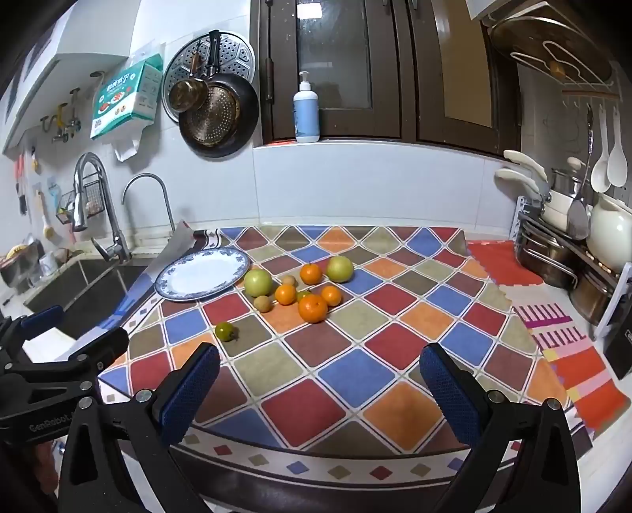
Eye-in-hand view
**Question:** Of pixel (205, 105) and pixel (410, 309), is the latter farther from the camera?
**Answer:** no

**Question:** Is pixel (455, 266) in front of pixel (407, 232), as seen from the camera?
**Answer:** yes

**Question:** Distance of pixel (407, 232) relative to pixel (455, 266)?
**Answer:** 5.8 inches

**Question:** Of the two, pixel (315, 76) and pixel (482, 227), which is closest to the camera?
**Answer:** pixel (315, 76)

